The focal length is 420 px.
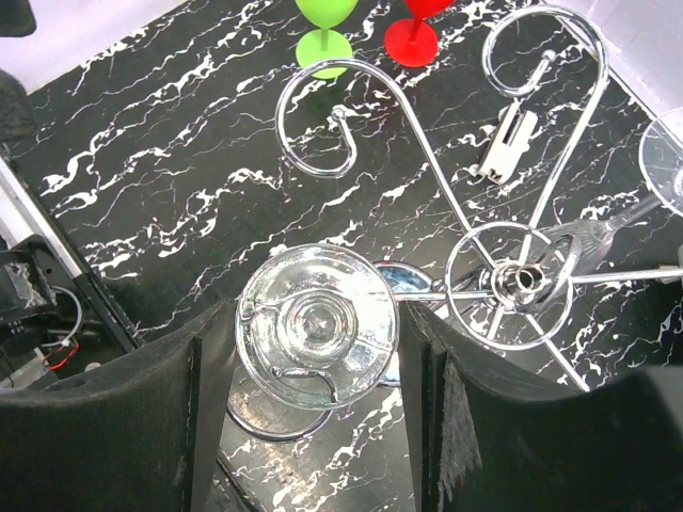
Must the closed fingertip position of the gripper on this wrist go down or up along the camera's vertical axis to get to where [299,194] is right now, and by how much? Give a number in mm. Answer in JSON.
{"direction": "up", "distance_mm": 97}

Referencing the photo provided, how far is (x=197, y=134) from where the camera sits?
0.525 metres

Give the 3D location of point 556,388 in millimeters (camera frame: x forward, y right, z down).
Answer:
(71, 36, 22)

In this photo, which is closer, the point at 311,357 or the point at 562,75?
the point at 311,357

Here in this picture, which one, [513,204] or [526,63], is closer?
[513,204]

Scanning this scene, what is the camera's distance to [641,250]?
53.3 centimetres

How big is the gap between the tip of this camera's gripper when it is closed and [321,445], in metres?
0.367

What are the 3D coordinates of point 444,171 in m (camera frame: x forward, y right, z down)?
(0.535, 0.130, -0.113)

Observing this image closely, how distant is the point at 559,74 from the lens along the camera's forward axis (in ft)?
1.890

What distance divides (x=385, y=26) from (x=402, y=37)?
0.100 feet

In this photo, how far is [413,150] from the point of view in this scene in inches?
21.21

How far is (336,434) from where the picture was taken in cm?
46.7

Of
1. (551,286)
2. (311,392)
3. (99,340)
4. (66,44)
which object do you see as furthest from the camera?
(66,44)

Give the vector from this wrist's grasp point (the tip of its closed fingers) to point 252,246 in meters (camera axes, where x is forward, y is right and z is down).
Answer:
(0.353, -0.099, -0.032)

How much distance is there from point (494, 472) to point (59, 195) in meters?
0.579

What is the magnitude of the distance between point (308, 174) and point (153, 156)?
195 millimetres

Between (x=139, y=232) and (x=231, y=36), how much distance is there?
28.6 centimetres

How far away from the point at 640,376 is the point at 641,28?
69.8cm

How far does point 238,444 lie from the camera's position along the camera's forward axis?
459mm

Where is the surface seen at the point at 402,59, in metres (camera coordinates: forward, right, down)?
(0.562, 0.081, -0.270)

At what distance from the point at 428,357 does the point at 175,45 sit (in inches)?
23.34

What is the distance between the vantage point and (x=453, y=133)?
0.547m

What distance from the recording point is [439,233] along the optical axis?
1.704 feet

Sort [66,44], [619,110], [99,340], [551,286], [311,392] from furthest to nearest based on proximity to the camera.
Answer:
[619,110]
[66,44]
[99,340]
[551,286]
[311,392]

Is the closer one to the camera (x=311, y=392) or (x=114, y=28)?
(x=311, y=392)

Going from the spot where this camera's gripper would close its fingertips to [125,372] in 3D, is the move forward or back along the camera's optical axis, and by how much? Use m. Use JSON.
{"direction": "back", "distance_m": 0.070}

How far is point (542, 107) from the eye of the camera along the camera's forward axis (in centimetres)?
56.4
